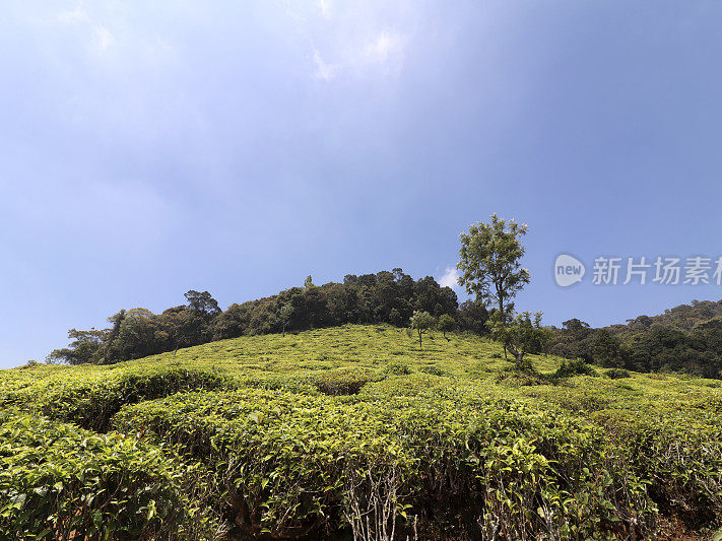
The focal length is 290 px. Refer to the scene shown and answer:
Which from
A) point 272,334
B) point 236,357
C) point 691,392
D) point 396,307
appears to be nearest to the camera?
point 691,392

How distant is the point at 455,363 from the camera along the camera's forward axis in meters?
24.1

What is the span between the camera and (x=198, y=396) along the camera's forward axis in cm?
590

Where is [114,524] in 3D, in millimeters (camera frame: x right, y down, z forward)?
(-1972, 2056, 2415)

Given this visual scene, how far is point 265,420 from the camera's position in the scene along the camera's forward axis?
4.58 m

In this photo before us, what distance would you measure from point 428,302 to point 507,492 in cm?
5788

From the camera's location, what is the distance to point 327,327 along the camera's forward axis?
52895mm

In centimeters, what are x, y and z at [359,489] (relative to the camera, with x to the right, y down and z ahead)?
(0, 266, 348)

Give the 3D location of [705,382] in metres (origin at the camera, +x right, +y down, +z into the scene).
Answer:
(23.28, 7.66, 18.44)

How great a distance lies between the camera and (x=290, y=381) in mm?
9144

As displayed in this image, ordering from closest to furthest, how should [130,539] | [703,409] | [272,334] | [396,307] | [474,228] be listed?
[130,539] < [703,409] < [474,228] < [272,334] < [396,307]

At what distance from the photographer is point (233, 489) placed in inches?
146

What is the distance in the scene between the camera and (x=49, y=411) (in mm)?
6089

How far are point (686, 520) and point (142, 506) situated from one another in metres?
6.82

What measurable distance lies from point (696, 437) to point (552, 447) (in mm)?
2468

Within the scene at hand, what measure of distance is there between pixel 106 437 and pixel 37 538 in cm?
103

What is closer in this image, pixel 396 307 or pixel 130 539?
pixel 130 539

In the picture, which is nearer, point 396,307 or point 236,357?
point 236,357

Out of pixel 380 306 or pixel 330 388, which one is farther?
pixel 380 306

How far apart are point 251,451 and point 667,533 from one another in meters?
5.77

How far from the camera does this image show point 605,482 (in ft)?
10.2

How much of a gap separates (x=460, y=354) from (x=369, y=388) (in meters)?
26.8

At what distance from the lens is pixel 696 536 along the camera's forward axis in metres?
3.68
